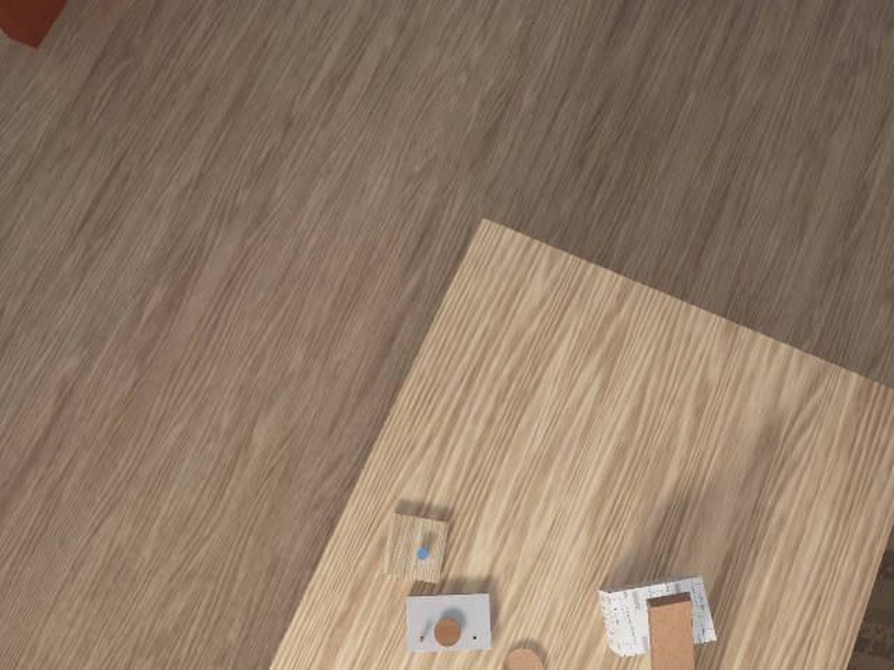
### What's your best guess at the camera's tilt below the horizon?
76 degrees.

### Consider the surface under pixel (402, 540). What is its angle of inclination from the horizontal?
0 degrees.

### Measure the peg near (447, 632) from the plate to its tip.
9 millimetres.

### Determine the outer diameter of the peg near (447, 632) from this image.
33 millimetres.

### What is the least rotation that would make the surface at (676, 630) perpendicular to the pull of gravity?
36 degrees.

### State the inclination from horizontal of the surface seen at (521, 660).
1 degree.

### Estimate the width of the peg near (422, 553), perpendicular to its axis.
14 millimetres.

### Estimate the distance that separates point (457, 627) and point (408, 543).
118 millimetres.

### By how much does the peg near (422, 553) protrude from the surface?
15 millimetres.

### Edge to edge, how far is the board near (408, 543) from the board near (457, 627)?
14 millimetres.

